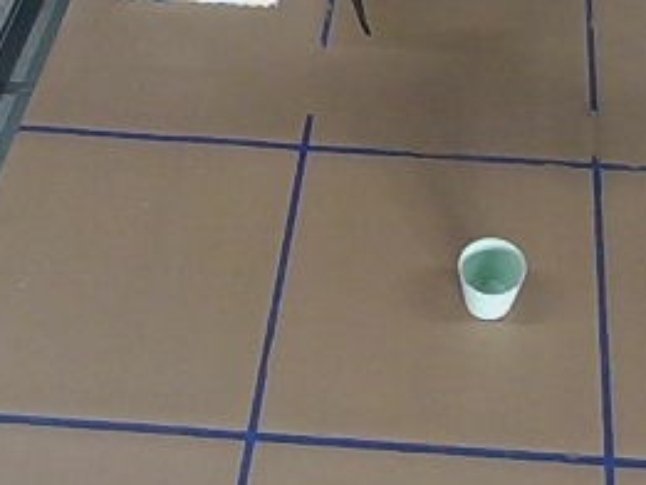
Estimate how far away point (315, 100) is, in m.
1.305
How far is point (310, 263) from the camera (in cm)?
115.1
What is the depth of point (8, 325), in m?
1.102
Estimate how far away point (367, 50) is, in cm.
135.7
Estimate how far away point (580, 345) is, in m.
1.086
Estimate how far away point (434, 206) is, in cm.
119.7
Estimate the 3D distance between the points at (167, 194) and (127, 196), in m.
0.053
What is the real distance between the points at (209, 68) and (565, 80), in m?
0.520
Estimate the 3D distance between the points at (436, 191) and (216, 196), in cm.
29.2
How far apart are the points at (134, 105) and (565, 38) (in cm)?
63.6
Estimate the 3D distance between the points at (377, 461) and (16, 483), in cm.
39.3
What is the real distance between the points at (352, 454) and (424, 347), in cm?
15.0
